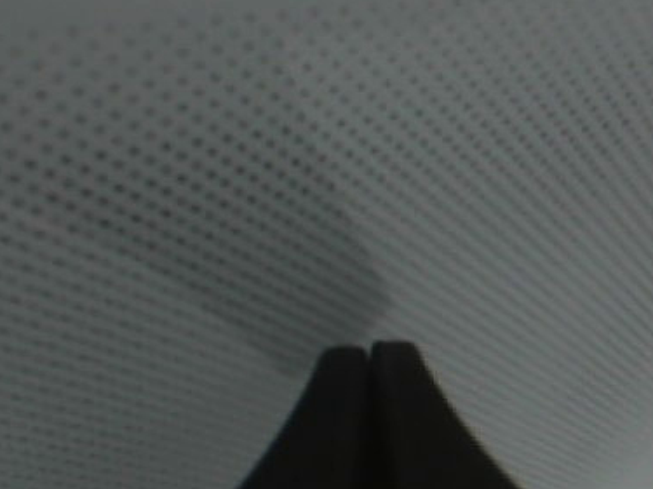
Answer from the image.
### Calculate the distance from the spot at (286, 448) to the spot at (336, 458). I need it in mm. A rough figure will do.
About 6 mm, straight-line.

### Calculate the distance from the spot at (437, 488) to the spot at (343, 361). I need it in mm. A rough figure will do.
About 31 mm, straight-line.

### Calculate the distance from the spot at (364, 413) to the spot at (415, 413). I need it in mm. A rough figure will do.
About 6 mm, straight-line.

### For this image, is the spot at (342, 352) less than 70 mm away from the camera? True or false?
false

### For this image, determine the depth of the spot at (343, 361). I need it in mm. A rough figure will do.
Estimated at 111 mm.

### For this image, determine the depth of the spot at (437, 488). I need it in mm. A rough figure will do.
Close to 82 mm.

